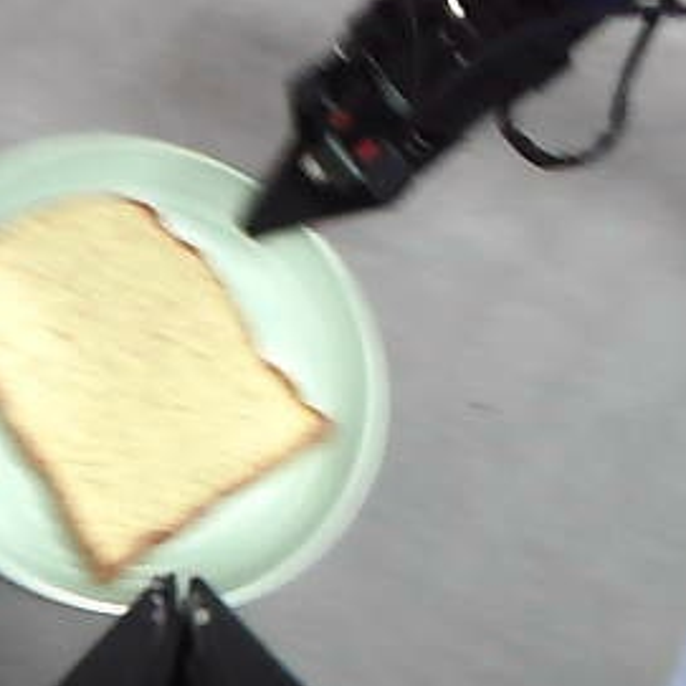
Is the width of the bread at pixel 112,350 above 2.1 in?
yes
